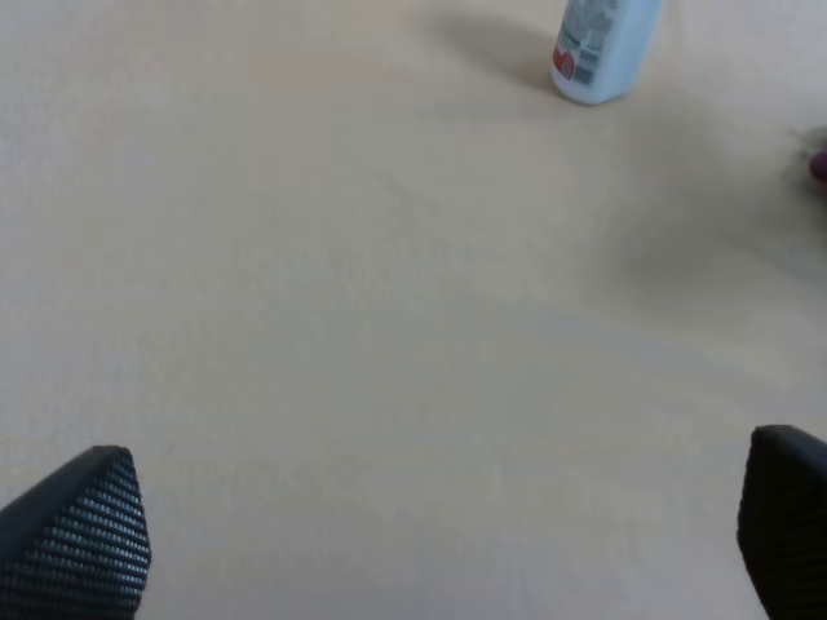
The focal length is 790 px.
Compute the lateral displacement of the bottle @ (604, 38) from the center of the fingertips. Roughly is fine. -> 5 inches right
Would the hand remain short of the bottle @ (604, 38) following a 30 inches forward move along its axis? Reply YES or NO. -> NO
